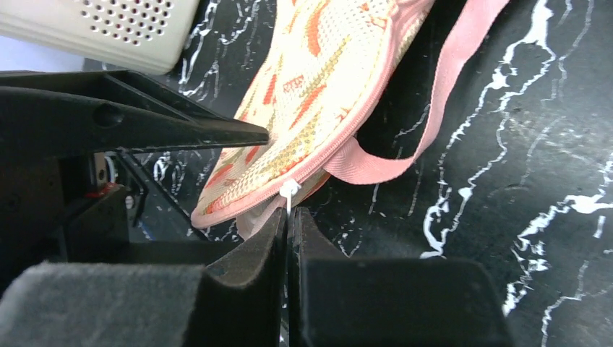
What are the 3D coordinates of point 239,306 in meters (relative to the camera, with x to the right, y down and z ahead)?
(-0.010, 0.019, 0.047)

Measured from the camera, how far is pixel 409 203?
214mm

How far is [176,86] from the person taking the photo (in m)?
0.400

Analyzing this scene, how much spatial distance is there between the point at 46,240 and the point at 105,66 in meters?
0.520

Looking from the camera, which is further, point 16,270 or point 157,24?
point 157,24

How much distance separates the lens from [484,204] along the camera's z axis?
0.186 m

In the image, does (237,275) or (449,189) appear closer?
(237,275)

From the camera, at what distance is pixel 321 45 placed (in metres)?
0.181

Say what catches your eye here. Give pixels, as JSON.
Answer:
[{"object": "pink strap", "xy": [434, 108]}]

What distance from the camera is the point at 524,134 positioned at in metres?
0.175

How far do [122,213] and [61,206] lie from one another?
0.051 metres

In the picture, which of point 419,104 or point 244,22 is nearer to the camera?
point 419,104

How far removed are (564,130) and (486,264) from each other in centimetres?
8.4

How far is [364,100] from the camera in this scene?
140 millimetres

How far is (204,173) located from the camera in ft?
1.172

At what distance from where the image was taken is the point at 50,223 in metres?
0.126

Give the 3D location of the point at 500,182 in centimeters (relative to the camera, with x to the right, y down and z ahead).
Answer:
(11.3, 0.3, 18.1)
